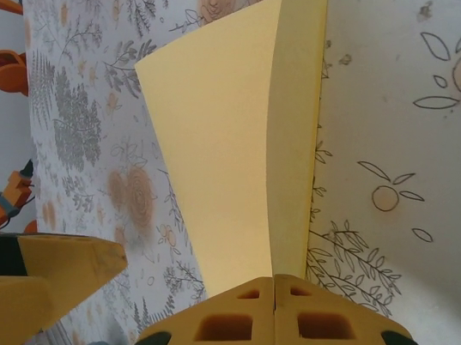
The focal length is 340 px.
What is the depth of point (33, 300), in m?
0.117
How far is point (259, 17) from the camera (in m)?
0.100
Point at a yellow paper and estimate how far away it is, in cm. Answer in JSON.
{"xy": [223, 87], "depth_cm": 11.2}
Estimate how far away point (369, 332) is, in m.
0.063
